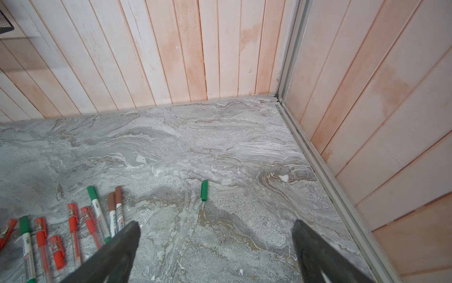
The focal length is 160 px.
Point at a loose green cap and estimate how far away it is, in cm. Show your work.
Position in the image: (204, 190)
Edges: (204, 180), (204, 201)
Span in pixels = 201 - 180 = 21 px
Real span ≈ 4.3 cm
Distance = focal length * real span / span in pixels = 160 * 4.3 / 21 = 32.8 cm
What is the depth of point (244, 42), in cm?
49.7
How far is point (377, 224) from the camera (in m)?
0.306
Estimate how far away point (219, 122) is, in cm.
49.1
